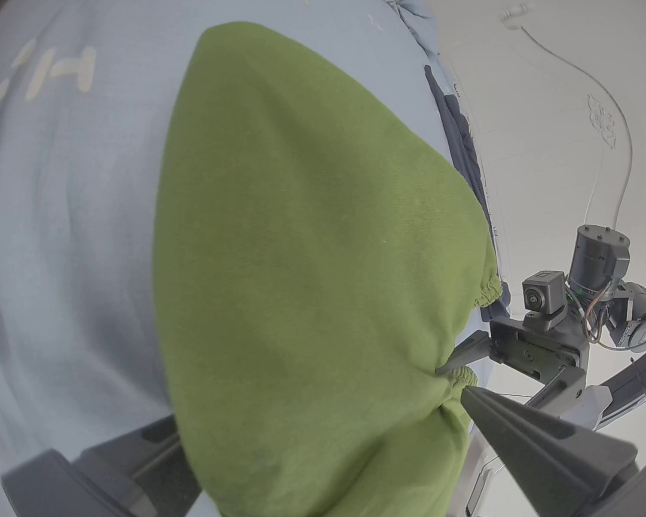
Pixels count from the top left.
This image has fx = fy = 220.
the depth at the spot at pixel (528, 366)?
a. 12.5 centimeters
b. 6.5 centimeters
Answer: a
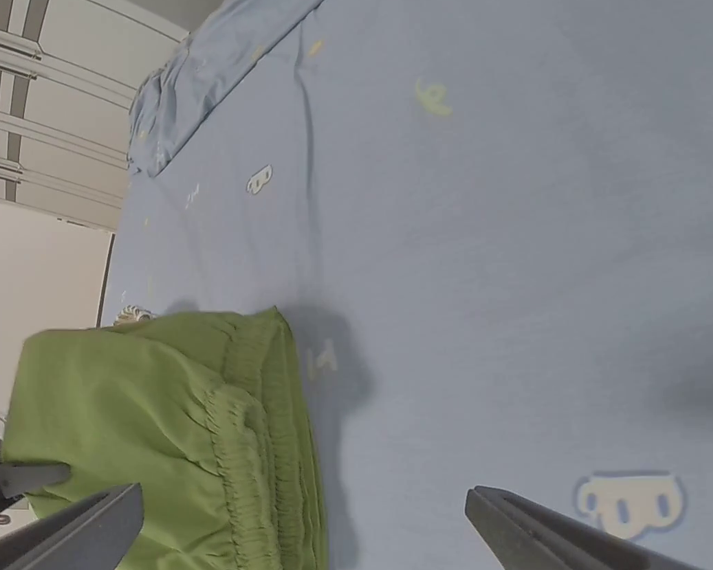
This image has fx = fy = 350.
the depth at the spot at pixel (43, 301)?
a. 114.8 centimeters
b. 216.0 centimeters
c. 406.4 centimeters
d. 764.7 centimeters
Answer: b
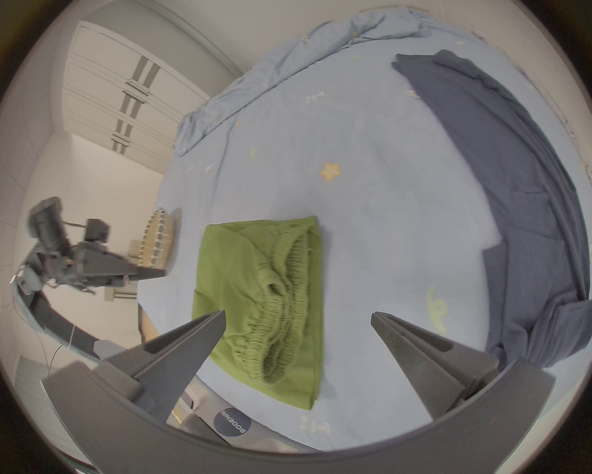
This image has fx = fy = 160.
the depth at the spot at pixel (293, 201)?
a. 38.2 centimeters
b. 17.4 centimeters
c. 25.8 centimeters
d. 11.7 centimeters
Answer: c
